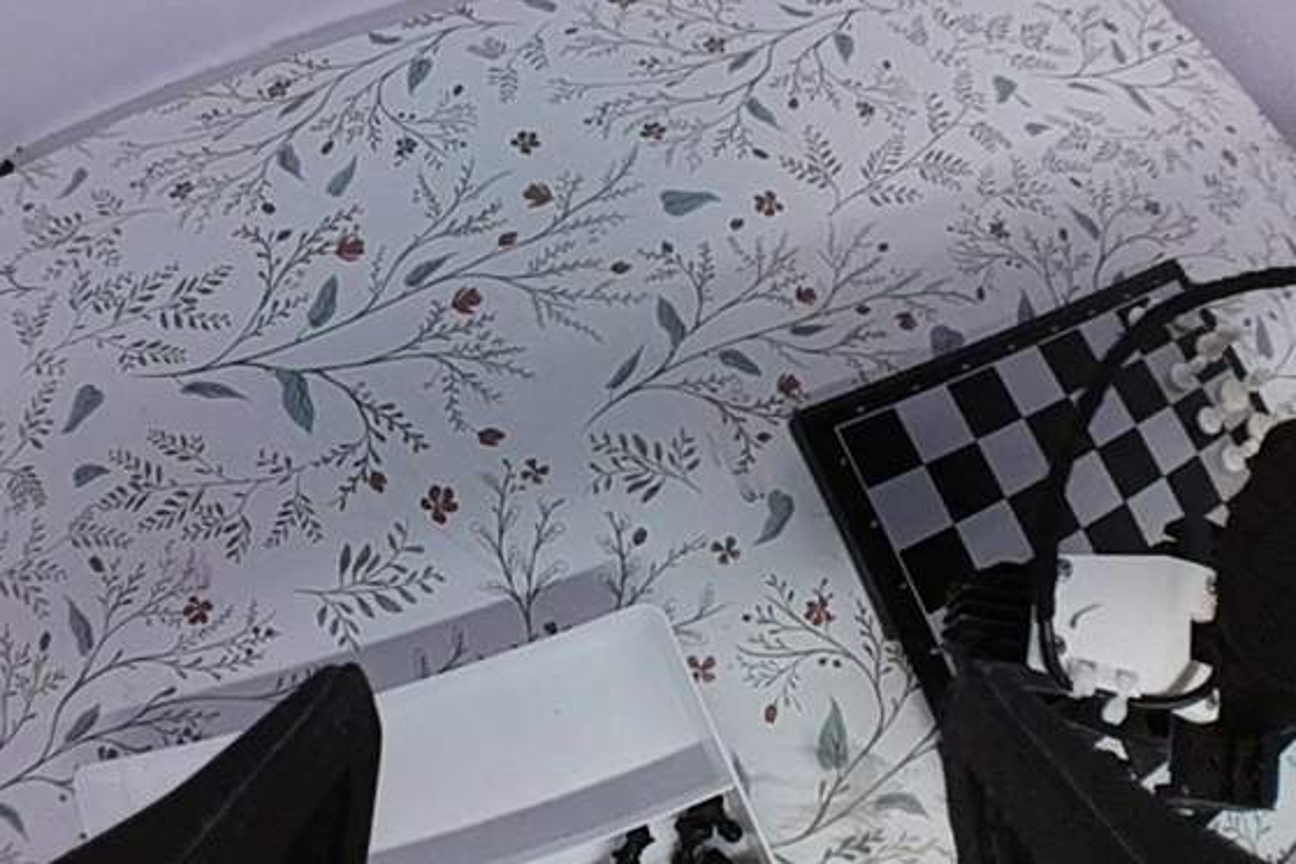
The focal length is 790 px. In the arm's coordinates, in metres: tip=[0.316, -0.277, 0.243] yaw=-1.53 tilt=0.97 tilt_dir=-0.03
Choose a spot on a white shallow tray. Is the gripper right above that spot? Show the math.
White shallow tray: pixel (529, 756)
Spot straight below the gripper: (607, 726)
Error right in the picture ≈ -0.032 m
Error up in the picture ≈ -0.014 m
Picture right, in the arm's axes = (cos(yaw), sin(yaw)) = (cos(-1.53), sin(-1.53)) = (0.041, -0.999)
Picture up, in the arm's axes = (-sin(yaw), cos(yaw)) = (0.999, 0.041)
Move = error right × picture right + error up × picture up = -0.032 × (0.041, -0.999) + (-0.014) × (0.999, 0.041) = (-0.015, 0.031) m
New position = tip + move = (0.316, -0.277) + (-0.015, 0.031) = (0.301, -0.246) m
Distance to move = √((-0.015)² + 0.031²) = 0.034 m
Lined up (within 0.02 m)? 0.034 ≥ 0.02, so no
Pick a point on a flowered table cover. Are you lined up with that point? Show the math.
Flowered table cover: pixel (404, 348)
Spot straight below the gripper: (607, 726)
Error right in the picture ≈ -0.103 m
Error up in the picture ≈ 0.171 m
Picture right, in the arm's axes = (cos(yaw), sin(yaw)) = (cos(-1.53), sin(-1.53)) = (0.041, -0.999)
Picture up, in the arm's axes = (-sin(yaw), cos(yaw)) = (0.999, 0.041)
Move = error right × picture right + error up × picture up = -0.103 × (0.041, -0.999) + 0.171 × (0.999, 0.041) = (0.167, 0.110) m
New position = tip + move = (0.316, -0.277) + (0.167, 0.110) = (0.483, -0.167) m
Distance to move = √(0.167² + 0.110²) = 0.200 m
Lined up (within 0.02 m)? 0.200 ≥ 0.02, so no
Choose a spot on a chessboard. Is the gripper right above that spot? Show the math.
Chessboard: pixel (930, 459)
Spot straight below the gripper: (607, 726)
Error right in the picture ≈ 0.146 m
Error up in the picture ≈ 0.115 m
Picture right, in the arm's axes = (cos(yaw), sin(yaw)) = (cos(-1.53), sin(-1.53)) = (0.041, -0.999)
Picture up, in the arm's axes = (-sin(yaw), cos(yaw)) = (0.999, 0.041)
Move = error right × picture right + error up × picture up = 0.146 × (0.041, -0.999) + 0.115 × (0.999, 0.041) = (0.121, -0.141) m
New position = tip + move = (0.316, -0.277) + (0.121, -0.141) = (0.437, -0.418) m
Distance to move = √(0.121² + (-0.141)²) = 0.186 m
Lined up (within 0.02 m)? 0.186 ≥ 0.02, so no
